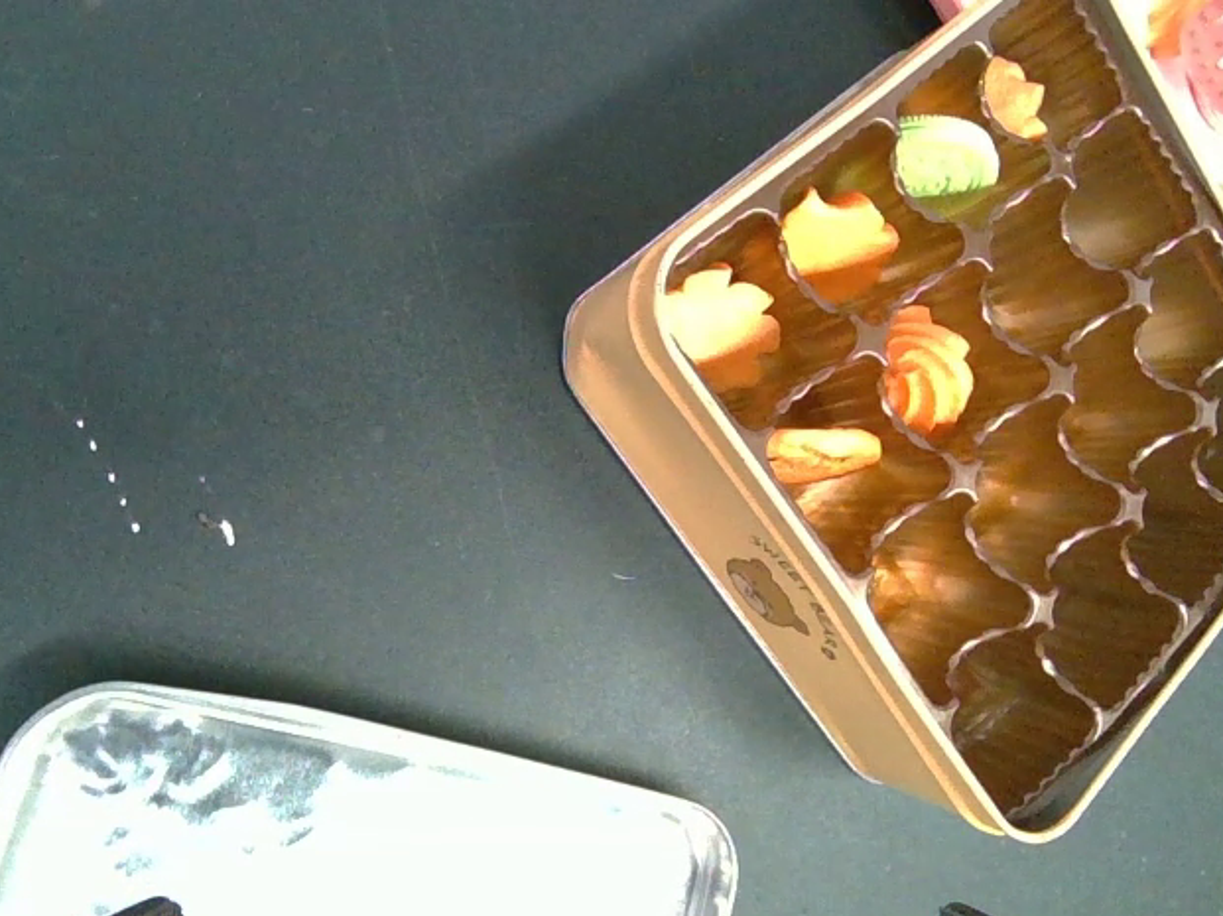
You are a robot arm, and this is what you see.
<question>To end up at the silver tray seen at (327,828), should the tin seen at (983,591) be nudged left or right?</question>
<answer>Left</answer>
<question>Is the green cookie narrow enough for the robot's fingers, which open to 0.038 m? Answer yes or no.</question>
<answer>Yes</answer>
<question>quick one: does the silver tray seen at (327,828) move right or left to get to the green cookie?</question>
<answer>Right</answer>
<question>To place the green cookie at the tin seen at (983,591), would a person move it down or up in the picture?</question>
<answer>Down</answer>
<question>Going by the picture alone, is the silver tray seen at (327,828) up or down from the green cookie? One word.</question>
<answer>Down</answer>
